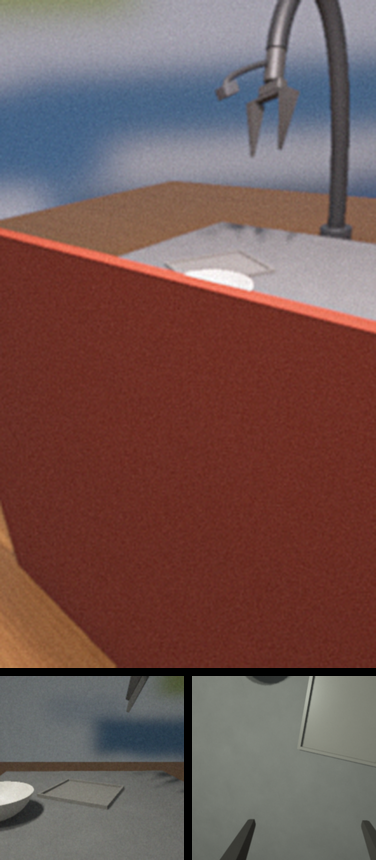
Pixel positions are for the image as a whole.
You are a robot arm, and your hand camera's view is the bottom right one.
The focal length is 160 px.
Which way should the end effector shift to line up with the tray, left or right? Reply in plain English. Right, as far as I can tell.
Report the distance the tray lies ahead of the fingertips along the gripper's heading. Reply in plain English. Approx. 10 in.
